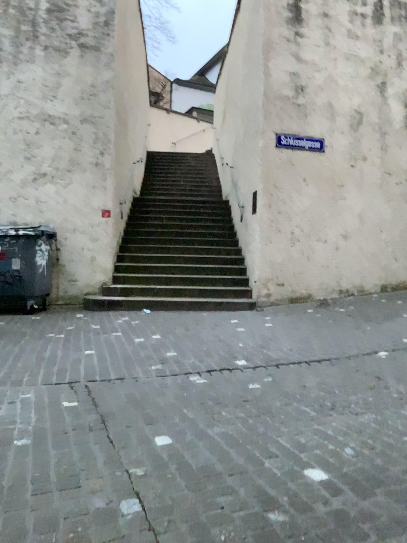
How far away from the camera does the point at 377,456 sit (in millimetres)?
2340

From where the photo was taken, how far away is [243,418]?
2912mm

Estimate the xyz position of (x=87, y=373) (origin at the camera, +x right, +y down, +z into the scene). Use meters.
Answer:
(-1.01, 0.94, 3.95)

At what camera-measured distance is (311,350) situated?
16.3ft

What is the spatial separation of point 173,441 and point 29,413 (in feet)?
3.46

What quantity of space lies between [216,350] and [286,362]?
83 cm

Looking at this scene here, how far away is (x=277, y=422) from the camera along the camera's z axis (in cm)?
283

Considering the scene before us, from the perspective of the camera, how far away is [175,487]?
6.48 feet

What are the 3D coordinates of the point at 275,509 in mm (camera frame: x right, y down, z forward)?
(296, 987, 1831)

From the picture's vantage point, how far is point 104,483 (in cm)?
200

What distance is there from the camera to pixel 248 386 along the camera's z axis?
3688mm

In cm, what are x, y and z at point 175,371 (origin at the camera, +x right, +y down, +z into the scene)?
(-24, 96, 412)

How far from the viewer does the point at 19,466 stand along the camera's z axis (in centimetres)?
215

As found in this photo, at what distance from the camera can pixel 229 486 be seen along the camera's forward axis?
6.57 ft

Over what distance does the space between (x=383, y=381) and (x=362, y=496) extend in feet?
6.47

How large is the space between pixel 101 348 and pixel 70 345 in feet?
1.17

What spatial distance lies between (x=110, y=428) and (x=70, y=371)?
1473 millimetres
